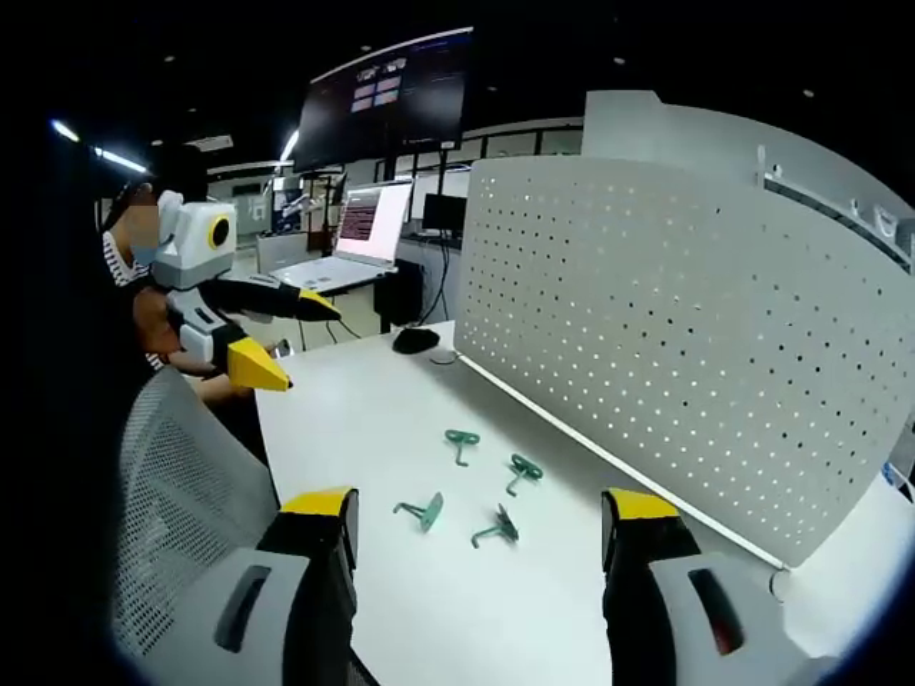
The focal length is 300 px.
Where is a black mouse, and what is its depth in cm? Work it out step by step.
Position in the image: (411, 342)
Endpoints: (395, 341), (438, 341)
Apparent size = 438 − 395 = 43 px
Real size ≈ 9.0 cm
Distance from the camera = focal length × real size / apparent size = 300 × 9.0 / 43 = 62.8 cm
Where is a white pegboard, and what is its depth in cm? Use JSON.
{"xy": [704, 325], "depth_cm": 24.3}
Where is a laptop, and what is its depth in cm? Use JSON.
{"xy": [373, 207], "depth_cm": 76.5}
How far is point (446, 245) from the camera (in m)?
2.481
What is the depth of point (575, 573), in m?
0.217
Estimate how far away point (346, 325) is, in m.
2.646
